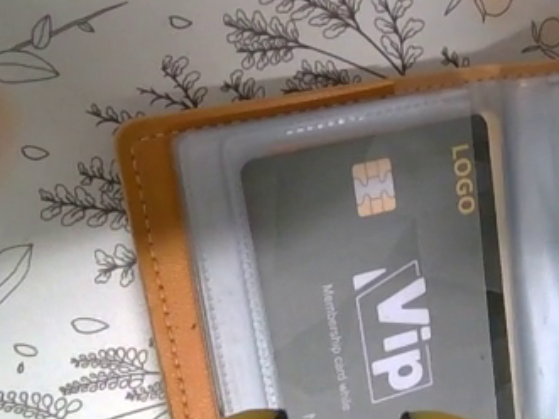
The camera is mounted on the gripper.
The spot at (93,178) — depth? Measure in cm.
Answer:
Somewhere near 13.4 centimeters.
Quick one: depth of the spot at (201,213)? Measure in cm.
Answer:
13.0 centimeters.
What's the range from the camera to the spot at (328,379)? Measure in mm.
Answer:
The depth is 141 millimeters.
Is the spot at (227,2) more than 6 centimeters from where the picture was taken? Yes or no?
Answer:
yes
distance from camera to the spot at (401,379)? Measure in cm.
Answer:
I'd say 14.4 centimeters.
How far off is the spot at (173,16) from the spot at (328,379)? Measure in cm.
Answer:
8.1 centimeters or so.
